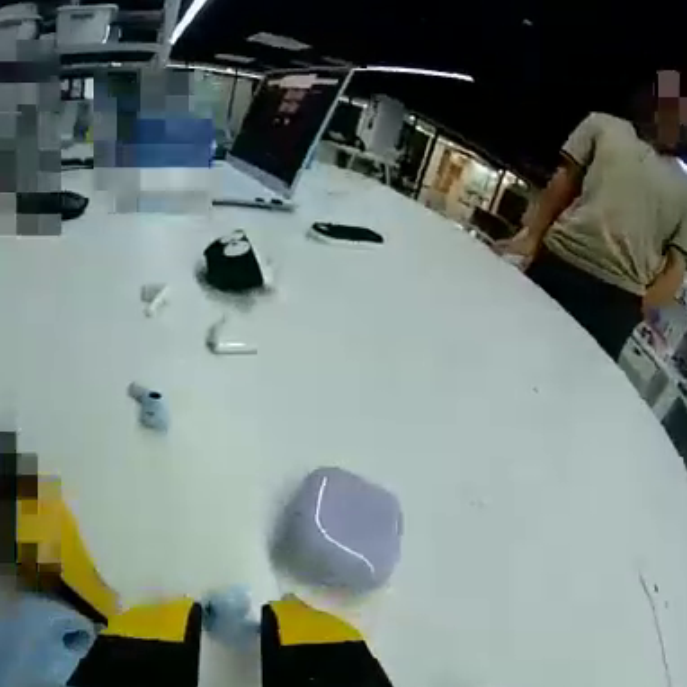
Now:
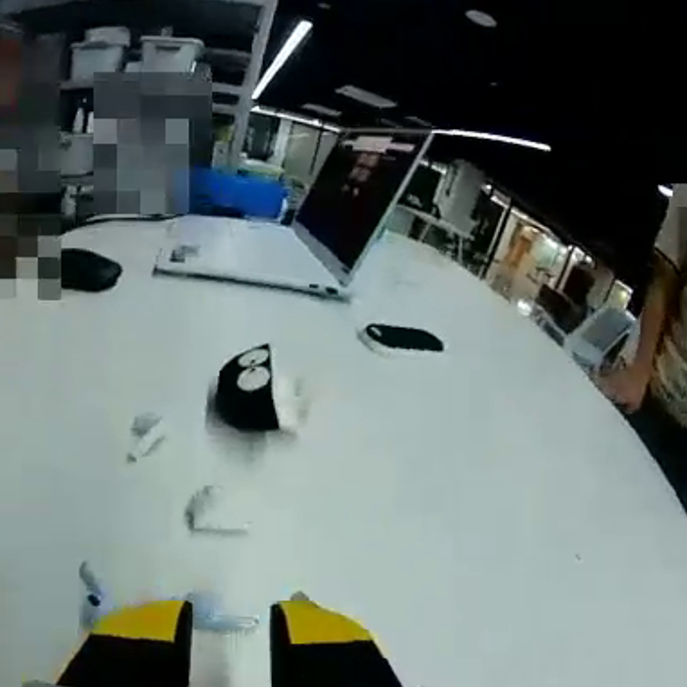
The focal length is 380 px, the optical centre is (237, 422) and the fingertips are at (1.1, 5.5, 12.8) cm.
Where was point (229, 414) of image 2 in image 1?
[220, 283]
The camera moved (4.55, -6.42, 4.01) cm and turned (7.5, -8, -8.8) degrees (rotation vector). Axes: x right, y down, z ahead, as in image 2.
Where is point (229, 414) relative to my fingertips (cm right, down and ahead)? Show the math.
Match in image 1: (220, 283)
Lens distortion: too large to triangulate
Depth ≈ 25.3 cm
Right of the camera = (x - centre x) × depth / focal length = (229 - 237) × 25.3 / 380 = -0.5 cm
Down from the camera = (y - centre y) × depth / focal length = (414 - 422) × 25.3 / 380 = -0.5 cm
From the fingertips = (right, down, depth) - fingertips = (-0.5, -0.5, 25.3) - (1.1, 5.5, 12.8) = (-1.6, -6.0, 12.5) cm
Is that point where the fingertips would close? no
